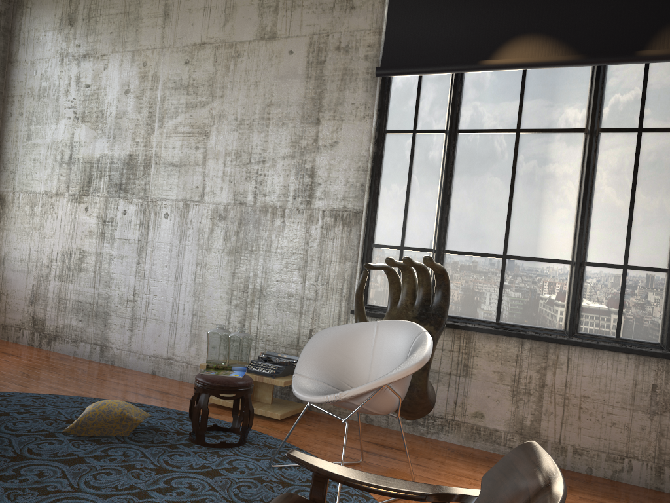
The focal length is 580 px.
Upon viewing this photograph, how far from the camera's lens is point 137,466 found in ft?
11.5

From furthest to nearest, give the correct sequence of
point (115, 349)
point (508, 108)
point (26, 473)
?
point (115, 349)
point (508, 108)
point (26, 473)

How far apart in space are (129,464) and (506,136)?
3.73 metres

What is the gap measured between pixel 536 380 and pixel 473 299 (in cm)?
81

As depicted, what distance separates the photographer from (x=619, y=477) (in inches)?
167

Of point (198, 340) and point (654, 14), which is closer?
point (654, 14)

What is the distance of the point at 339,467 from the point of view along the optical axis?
227cm

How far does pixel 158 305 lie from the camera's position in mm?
6183

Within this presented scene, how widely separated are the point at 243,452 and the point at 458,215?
8.50 ft

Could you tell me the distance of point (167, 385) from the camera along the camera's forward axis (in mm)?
5739

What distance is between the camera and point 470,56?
189 inches

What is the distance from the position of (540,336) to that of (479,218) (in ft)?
3.57

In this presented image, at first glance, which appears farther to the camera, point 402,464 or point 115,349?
point 115,349

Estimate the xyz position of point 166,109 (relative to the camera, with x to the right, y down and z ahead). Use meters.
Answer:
(-1.82, -1.73, 6.25)

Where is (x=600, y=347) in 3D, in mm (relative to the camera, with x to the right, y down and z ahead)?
(1964, 570, 4283)

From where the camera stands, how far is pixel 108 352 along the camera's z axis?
6464mm

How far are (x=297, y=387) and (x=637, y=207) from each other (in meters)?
2.89

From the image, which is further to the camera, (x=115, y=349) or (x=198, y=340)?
(x=115, y=349)

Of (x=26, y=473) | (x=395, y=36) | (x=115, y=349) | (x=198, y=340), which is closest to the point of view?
(x=26, y=473)

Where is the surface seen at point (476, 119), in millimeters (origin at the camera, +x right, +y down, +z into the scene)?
(1194, -1275, 4910)

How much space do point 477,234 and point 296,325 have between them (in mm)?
1861

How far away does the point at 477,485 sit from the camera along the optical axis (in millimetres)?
3829

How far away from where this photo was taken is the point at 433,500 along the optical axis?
2.11m
